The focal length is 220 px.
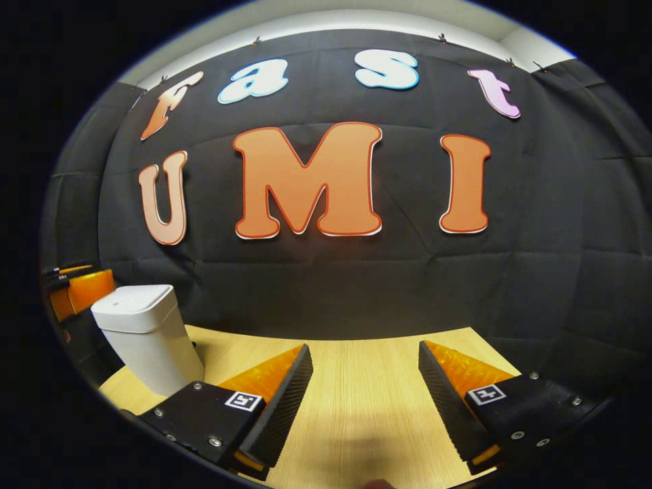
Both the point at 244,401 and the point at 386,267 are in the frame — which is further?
the point at 386,267

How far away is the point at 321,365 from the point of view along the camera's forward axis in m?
0.546

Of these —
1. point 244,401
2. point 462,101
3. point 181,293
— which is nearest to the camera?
point 244,401

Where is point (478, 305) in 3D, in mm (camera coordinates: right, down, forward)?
(507, 233, 576)

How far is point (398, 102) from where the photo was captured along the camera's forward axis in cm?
44.5

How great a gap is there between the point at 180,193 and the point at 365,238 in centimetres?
57.2

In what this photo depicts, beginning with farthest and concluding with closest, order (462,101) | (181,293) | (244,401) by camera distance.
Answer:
(181,293), (462,101), (244,401)

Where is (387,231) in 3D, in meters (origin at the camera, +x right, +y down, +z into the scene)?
(0.153, -0.036, 0.530)

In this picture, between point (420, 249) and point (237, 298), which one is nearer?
point (420, 249)

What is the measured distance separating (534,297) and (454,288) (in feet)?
1.295

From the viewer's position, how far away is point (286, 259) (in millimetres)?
570

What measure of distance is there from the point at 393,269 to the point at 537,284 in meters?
0.594

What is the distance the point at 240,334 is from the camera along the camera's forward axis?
68.3 centimetres

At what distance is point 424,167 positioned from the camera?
1.579 ft

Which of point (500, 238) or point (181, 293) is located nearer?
point (500, 238)

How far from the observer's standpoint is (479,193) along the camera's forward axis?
481mm

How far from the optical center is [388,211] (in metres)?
0.516

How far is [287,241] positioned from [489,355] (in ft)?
2.341

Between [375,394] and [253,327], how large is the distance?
0.455 m

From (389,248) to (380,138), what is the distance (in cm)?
32.4

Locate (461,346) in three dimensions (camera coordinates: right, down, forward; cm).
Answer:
(42.1, 37.3, 52.3)

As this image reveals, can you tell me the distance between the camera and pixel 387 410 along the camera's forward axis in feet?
1.108

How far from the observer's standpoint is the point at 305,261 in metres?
0.567
